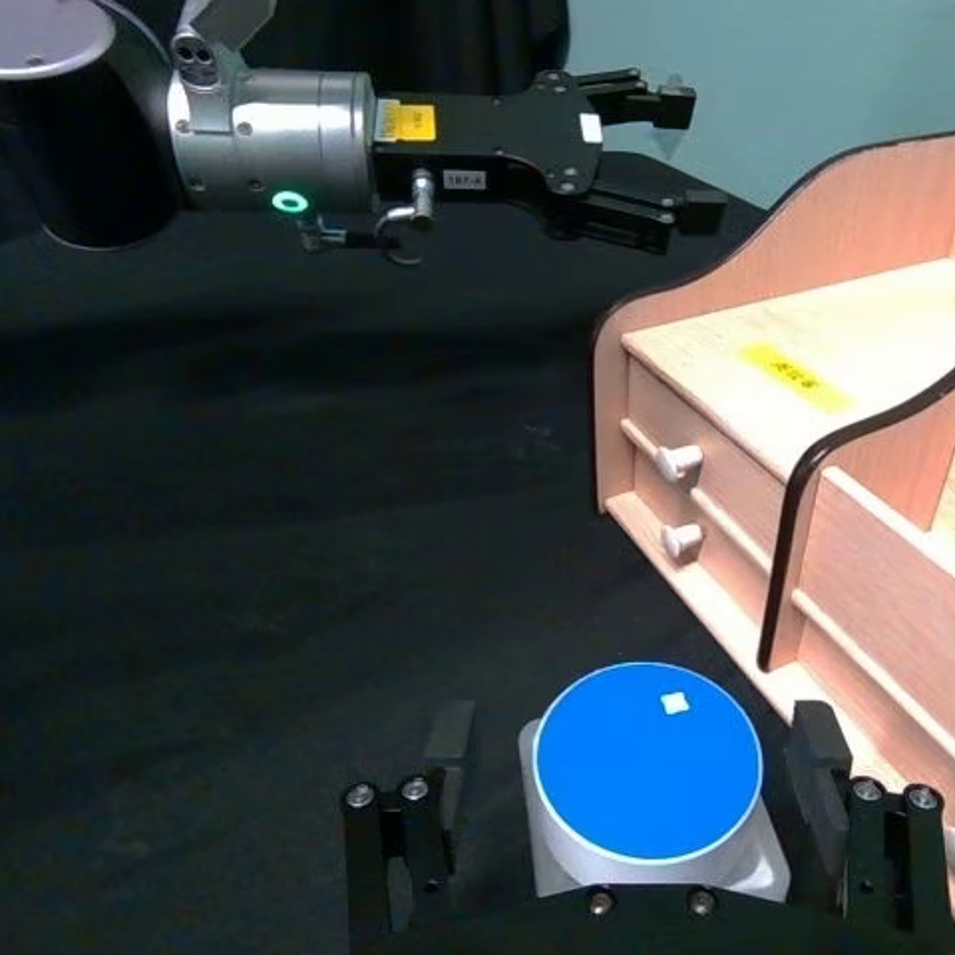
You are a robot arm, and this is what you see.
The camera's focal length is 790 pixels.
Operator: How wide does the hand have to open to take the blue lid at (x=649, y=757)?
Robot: About 52 mm
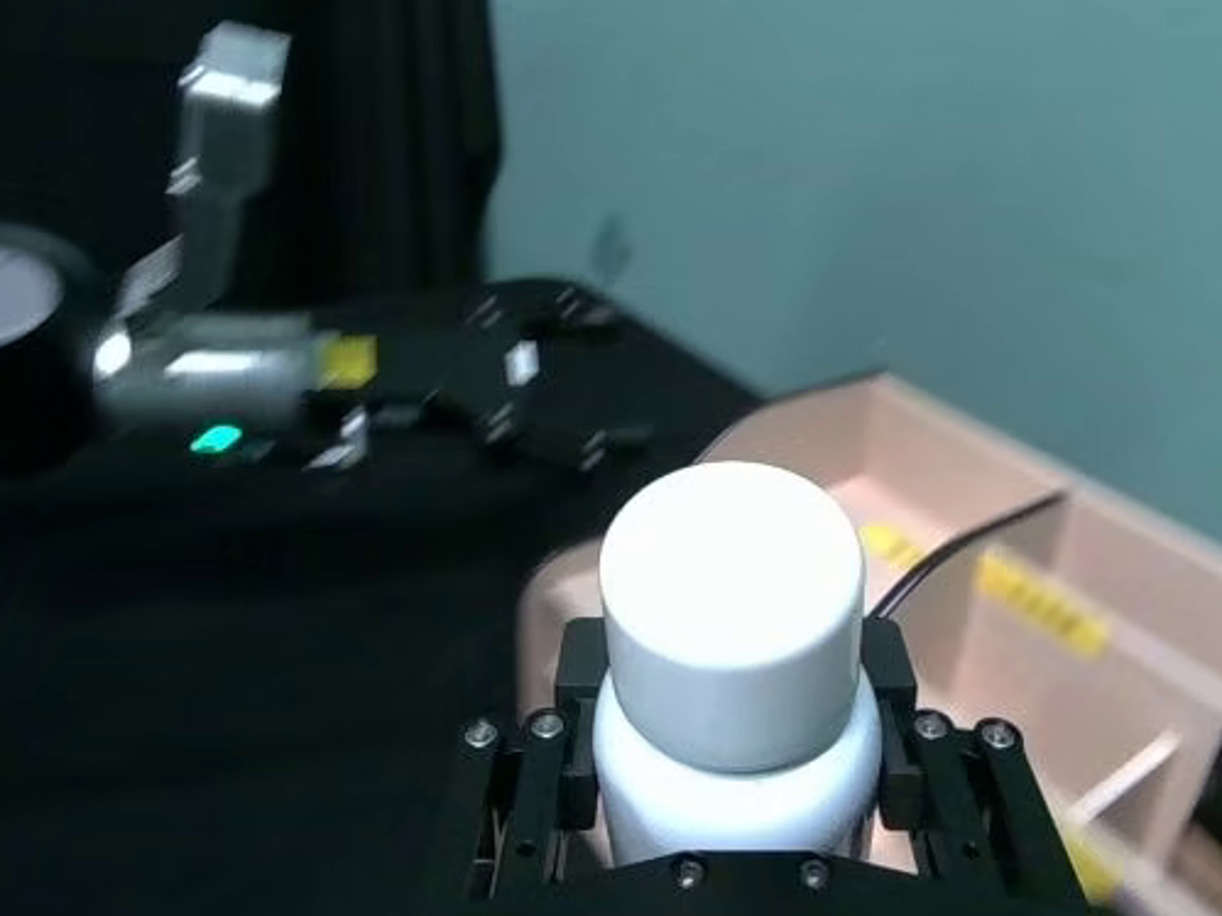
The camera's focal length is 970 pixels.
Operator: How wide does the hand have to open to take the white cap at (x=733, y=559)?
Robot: About 31 mm
